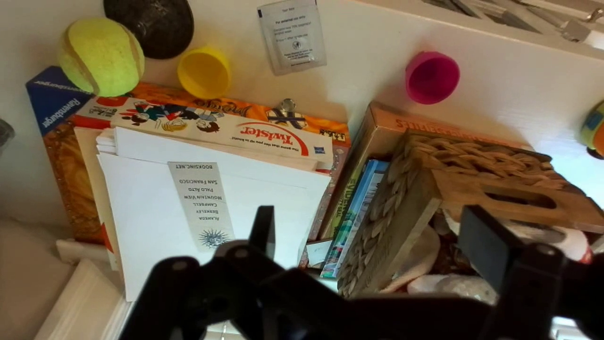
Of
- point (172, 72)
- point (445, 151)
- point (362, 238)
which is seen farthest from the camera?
point (362, 238)

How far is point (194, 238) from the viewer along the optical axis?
1.444 feet

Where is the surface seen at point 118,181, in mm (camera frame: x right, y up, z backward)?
(-202, -9, -377)

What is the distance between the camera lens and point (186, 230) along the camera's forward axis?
0.43 m

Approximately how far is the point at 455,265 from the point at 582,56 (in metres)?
0.28

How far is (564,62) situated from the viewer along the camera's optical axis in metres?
0.40

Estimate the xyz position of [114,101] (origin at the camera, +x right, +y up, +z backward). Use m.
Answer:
(-0.207, 0.077, -0.376)

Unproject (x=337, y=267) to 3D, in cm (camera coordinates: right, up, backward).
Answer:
(5.5, -15.7, -57.7)

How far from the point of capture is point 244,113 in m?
0.42

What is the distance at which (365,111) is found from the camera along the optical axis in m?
0.45

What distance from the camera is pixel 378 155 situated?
435 millimetres

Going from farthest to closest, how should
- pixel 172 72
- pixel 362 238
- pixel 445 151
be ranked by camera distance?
pixel 362 238 → pixel 172 72 → pixel 445 151

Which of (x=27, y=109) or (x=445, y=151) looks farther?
(x=27, y=109)

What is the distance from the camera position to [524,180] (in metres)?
0.35

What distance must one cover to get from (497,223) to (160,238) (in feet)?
1.33

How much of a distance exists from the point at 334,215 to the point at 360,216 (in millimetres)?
40

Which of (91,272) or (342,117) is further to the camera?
(91,272)

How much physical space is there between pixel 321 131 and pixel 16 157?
1.471ft

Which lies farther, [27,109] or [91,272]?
[91,272]

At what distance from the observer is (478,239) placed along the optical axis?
0.470 feet

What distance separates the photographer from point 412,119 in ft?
1.43

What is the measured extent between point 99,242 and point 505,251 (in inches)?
23.19

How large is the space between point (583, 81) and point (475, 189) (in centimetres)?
23.6
